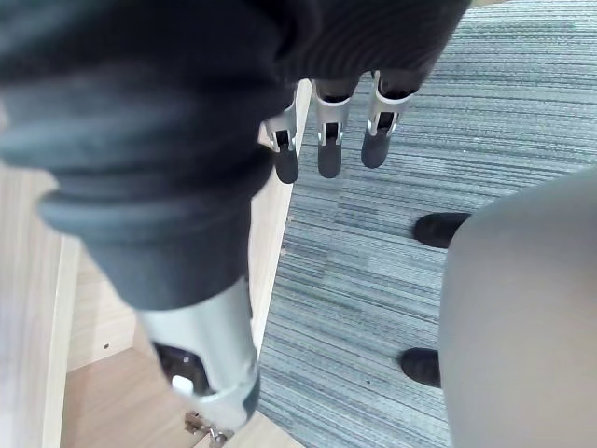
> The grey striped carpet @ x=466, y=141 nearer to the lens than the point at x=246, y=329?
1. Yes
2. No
2. No
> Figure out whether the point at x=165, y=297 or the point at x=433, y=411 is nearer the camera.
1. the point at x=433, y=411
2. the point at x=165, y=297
2. the point at x=165, y=297
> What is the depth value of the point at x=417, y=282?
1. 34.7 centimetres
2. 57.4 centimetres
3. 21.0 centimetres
2. 57.4 centimetres
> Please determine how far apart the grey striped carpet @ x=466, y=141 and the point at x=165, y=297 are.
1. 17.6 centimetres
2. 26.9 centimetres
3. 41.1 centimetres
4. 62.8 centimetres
4. 62.8 centimetres
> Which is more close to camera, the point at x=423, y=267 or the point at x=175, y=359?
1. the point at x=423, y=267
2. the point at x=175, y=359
2. the point at x=175, y=359
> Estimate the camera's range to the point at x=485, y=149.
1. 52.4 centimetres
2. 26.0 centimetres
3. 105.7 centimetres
1. 52.4 centimetres
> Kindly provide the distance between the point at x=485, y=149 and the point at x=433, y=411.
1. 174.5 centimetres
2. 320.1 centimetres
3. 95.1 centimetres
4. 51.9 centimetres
4. 51.9 centimetres
